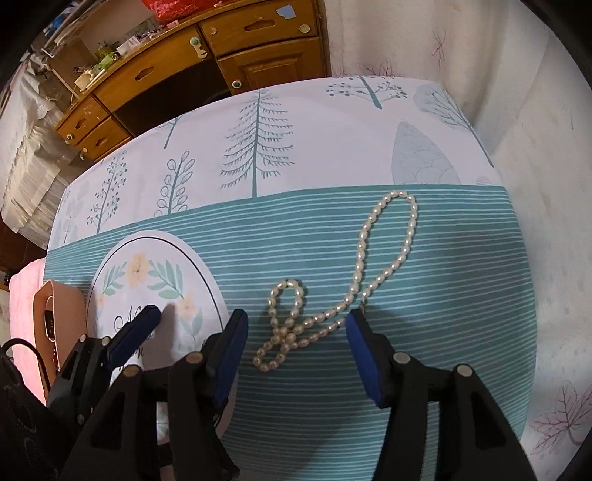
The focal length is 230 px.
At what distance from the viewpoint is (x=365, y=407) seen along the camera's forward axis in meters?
0.11

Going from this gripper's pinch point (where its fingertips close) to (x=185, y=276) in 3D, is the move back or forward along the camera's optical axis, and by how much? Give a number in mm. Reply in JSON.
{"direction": "forward", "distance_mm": 24}

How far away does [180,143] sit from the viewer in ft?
0.65

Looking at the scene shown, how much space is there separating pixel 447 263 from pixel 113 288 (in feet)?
0.92

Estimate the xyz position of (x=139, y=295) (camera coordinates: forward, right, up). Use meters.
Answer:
(0.156, -0.134, -0.035)

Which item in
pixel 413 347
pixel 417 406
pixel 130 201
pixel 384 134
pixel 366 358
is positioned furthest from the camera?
pixel 130 201

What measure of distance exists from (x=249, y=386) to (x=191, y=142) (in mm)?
225

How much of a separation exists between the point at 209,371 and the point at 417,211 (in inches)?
5.96

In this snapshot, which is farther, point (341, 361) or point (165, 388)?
point (341, 361)

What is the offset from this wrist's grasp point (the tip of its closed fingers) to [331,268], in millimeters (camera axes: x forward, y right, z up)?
(9, 20, 28)

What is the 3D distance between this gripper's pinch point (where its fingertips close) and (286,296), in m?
0.02

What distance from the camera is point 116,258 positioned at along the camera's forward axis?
173 millimetres

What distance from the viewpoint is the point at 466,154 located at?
5.65 inches

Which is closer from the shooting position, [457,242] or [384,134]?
[457,242]

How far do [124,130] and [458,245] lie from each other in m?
1.12

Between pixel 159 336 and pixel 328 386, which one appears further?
pixel 159 336

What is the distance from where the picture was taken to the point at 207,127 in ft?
0.65

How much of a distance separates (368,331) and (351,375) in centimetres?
4.4

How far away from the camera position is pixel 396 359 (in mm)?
74

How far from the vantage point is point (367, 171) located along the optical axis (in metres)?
0.15

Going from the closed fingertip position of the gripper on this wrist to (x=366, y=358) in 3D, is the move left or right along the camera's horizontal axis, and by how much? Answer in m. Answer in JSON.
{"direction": "right", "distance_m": 0.027}

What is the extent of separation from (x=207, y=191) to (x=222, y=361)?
140 millimetres

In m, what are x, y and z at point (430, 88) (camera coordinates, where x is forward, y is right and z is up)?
(0.172, 0.151, 0.189)

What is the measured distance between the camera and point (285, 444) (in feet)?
0.36

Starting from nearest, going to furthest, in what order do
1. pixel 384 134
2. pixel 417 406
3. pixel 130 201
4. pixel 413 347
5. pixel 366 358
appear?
pixel 417 406
pixel 366 358
pixel 413 347
pixel 384 134
pixel 130 201

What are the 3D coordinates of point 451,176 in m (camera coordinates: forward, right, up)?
(0.141, 0.121, 0.062)

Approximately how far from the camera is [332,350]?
0.12 meters
